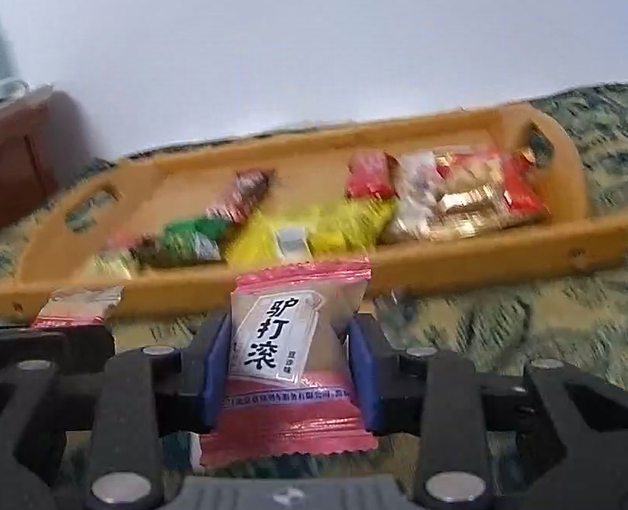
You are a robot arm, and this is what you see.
The segment joining the pink-and-white candy packet located at (287, 350) and the point at (243, 162) has a length of 0.402 m.
In camera coordinates, the pink-and-white candy packet located at (287, 350) has a depth of 0.138 m.
The estimated distance from the point at (268, 229) to the point at (507, 179) is 0.138 m.
The distance from the camera to the point at (275, 178) is 0.460 m.
